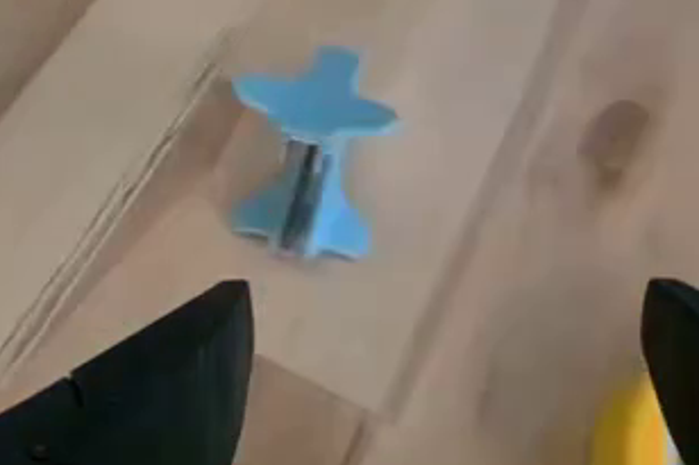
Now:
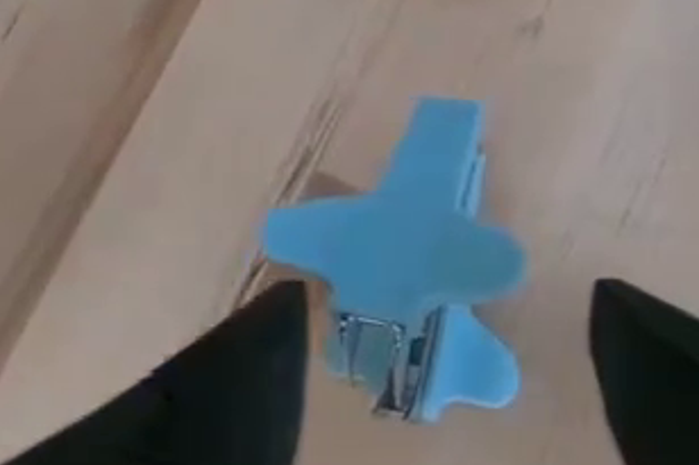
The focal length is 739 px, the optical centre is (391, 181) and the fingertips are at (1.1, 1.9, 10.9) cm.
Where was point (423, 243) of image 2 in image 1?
[336, 102]
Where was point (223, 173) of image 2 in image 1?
[145, 71]
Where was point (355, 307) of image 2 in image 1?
[294, 131]
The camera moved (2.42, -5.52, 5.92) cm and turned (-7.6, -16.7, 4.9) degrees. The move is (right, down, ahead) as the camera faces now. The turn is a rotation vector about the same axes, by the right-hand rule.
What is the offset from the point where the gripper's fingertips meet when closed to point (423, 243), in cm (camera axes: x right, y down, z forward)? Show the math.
Same point in image 1: (336, 102)
Lens distortion: small
Without the rotation = (336, 102) rotated by (7.6, 16.7, -4.9) degrees = (544, -7)
Shift in y = -7 - 243 = -250 px
Pixels from centre = -7 - 181 = -188 px
Depth = (focal length * move down - pixels from centre * move ahead) / shift = (739 * (-5.52) - (-188) * 5.92) / (-250) = (-4079.28 - (-1112.96)) / (-250) = -2966.32 / (-250) = 11.9 cm
Right of the camera = (x - centre x) * depth / focal length = (423 - 391) * 11.9 / 739 = 0.5 cm
Down from the camera = (y - centre y) * depth / focal length = (243 - 181) * 11.9 / 739 = 1.0 cm
From the fingertips = (right, down, depth) - fingertips = (0.5, 1.0, 11.9) - (1.1, 1.9, 10.9) = (-0.6, -0.9, 1.0) cm
Between the fingers? maybe
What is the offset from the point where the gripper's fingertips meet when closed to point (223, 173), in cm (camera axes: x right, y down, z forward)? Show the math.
Same point in image 1: (145, 71)
Lens distortion: small
Without the rotation = (145, 71) rotated by (7.6, 16.7, -4.9) degrees = (353, -12)
Shift in y = -12 - 173 = -185 px
Pixels from centre = -12 - 181 = -193 px
Depth = (focal length * move down - pixels from centre * move ahead) / shift = (739 * (-5.52) - (-193) * 5.92) / (-185) = (-4079.28 - (-1142.56)) / (-185) = -2936.72 / (-185) = 15.9 cm
Right of the camera = (x - centre x) * depth / focal length = (223 - 391) * 15.9 / 739 = -3.6 cm
Down from the camera = (y - centre y) * depth / focal length = (173 - 181) * 15.9 / 739 = -0.2 cm
From the fingertips = (right, down, depth) - fingertips = (-3.6, -0.2, 15.9) - (1.1, 1.9, 10.9) = (-4.7, -2.1, 5.0) cm
Between the fingers? no
